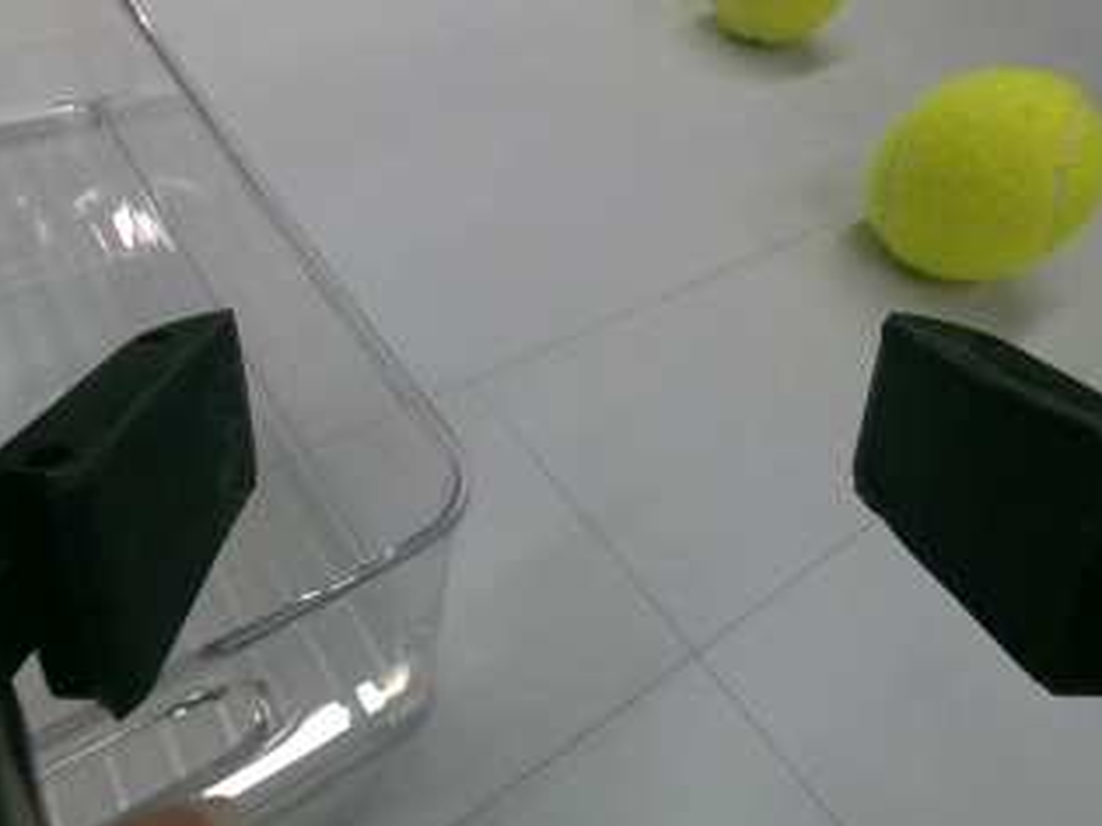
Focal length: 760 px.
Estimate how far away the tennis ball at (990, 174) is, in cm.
22.8
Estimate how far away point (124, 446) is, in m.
0.072
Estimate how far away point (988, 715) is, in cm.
16.5
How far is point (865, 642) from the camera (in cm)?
17.3
